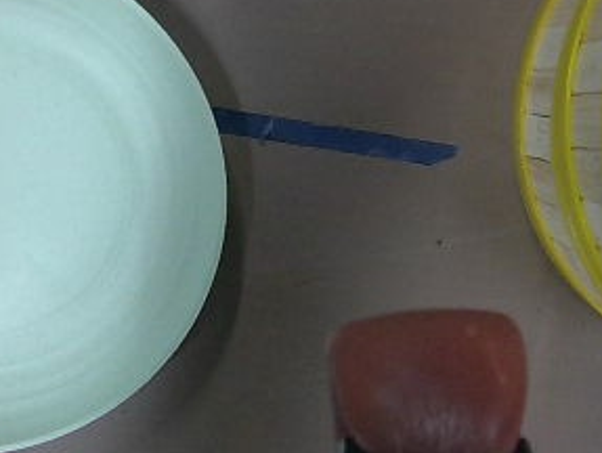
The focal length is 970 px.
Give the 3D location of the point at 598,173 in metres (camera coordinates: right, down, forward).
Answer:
(0.094, -0.017, 0.302)

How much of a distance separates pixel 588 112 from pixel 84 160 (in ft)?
0.66

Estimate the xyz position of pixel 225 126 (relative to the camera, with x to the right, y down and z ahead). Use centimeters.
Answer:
(-3.1, -4.1, 40.1)

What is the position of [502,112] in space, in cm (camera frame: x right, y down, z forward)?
(8.5, -4.8, 40.4)

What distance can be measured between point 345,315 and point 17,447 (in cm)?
13.8

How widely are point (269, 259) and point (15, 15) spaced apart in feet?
0.46

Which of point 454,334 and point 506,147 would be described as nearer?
point 454,334

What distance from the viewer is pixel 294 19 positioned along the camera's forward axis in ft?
1.30

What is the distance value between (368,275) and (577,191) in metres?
0.11

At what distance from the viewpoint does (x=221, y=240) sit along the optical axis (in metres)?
0.38

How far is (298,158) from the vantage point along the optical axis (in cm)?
40.4

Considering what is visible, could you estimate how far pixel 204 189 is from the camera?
15.16 inches

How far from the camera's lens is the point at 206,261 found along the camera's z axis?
382 mm

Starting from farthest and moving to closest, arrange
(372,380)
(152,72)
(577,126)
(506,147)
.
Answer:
1. (506,147)
2. (152,72)
3. (577,126)
4. (372,380)

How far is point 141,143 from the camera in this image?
391 mm

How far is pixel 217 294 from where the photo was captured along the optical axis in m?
0.41

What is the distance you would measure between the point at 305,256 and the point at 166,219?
61mm

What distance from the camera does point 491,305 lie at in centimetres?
41.7

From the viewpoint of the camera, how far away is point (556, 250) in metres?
0.39

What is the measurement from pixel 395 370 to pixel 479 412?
0.01 meters

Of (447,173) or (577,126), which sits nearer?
(577,126)

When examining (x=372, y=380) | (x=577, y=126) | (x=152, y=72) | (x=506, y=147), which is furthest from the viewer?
(x=506, y=147)

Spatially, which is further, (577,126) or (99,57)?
(99,57)
